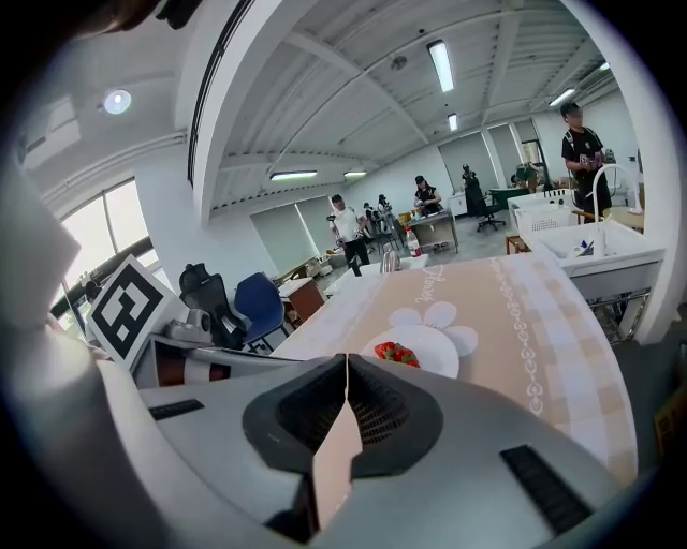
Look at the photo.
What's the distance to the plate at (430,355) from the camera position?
0.7 feet
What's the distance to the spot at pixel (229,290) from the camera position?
10.8 feet
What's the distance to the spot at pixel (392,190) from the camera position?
15.4 feet
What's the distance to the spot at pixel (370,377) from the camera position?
0.3 feet
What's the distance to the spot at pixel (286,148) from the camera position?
6.8 feet
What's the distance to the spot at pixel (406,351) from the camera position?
0.7 feet
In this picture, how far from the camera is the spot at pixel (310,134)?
7.5 feet
